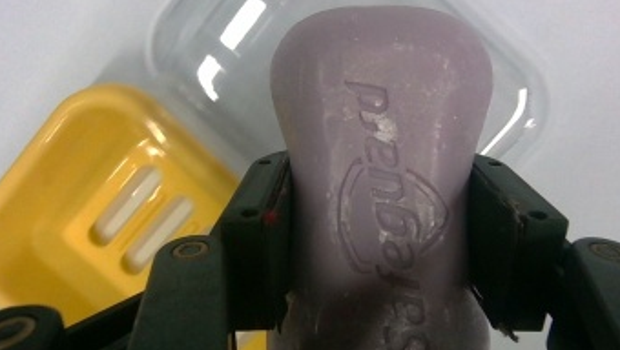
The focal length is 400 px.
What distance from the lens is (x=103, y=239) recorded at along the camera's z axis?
6.59 inches

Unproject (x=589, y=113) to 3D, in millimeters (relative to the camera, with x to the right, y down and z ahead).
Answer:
(107, -23, 143)

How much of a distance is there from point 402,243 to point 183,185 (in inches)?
4.36

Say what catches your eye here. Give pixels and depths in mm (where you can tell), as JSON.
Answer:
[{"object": "purple soap bar", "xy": [382, 190], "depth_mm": 68}, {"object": "clear plastic lid", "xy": [227, 35]}, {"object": "yellow soap dish", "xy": [72, 216], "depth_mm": 166}]

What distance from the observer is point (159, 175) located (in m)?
0.16

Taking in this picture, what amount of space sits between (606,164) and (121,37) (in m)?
0.20

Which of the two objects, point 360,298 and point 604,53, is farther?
point 604,53

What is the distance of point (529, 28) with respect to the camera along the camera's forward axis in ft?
0.46

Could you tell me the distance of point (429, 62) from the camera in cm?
6.6

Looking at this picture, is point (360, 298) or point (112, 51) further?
point (112, 51)

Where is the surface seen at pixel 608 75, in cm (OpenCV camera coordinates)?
(11.2, -3.7, 14.0)

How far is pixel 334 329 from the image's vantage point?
0.07 m

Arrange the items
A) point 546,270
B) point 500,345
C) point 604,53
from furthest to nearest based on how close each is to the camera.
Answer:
point 500,345 → point 604,53 → point 546,270

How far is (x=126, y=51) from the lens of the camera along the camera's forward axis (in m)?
0.16

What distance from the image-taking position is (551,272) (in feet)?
0.21

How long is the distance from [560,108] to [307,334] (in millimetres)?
132

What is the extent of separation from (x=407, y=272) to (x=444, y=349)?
0.048 feet

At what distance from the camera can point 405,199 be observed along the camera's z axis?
68mm
